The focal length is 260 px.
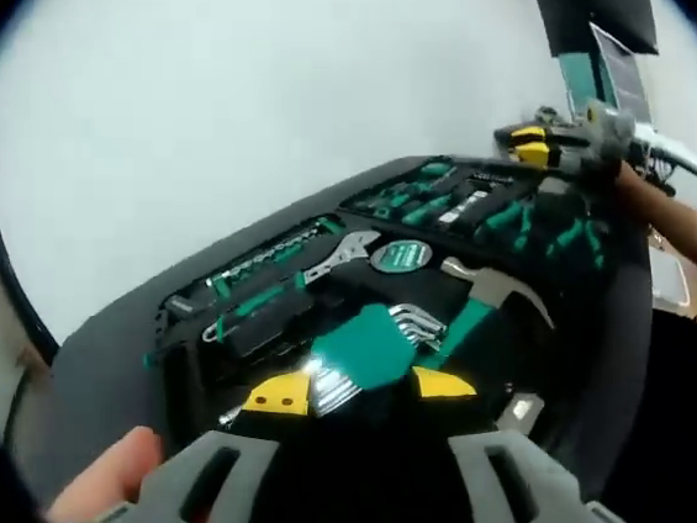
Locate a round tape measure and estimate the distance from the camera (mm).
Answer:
(401, 255), 225 mm

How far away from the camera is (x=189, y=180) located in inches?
18.65

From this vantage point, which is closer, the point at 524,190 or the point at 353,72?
the point at 524,190

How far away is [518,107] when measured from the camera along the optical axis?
3.665 feet

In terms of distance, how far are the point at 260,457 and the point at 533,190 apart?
1.290 ft

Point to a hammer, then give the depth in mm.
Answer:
(492, 291), 161 mm

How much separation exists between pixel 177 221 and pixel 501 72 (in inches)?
62.05

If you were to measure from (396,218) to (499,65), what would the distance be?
1.366 m

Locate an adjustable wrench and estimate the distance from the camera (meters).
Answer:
[348,248], 0.266 meters

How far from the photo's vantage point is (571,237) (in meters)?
0.179

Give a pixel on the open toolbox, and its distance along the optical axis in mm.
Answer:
(264, 326), 190 mm

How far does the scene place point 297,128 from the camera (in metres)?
0.575

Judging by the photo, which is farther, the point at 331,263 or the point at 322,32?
the point at 322,32

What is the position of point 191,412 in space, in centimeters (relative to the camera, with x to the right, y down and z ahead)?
(-10.2, 9.8, 12.6)

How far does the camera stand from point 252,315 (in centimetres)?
20.6

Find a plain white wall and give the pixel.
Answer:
(227, 96)

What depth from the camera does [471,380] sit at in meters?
0.113

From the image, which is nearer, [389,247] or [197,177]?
[389,247]

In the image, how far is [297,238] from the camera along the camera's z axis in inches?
12.91

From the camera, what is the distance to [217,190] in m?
0.518

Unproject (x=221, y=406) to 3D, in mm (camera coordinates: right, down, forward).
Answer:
(-79, 89, 129)

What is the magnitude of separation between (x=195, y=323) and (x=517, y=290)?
0.272 m
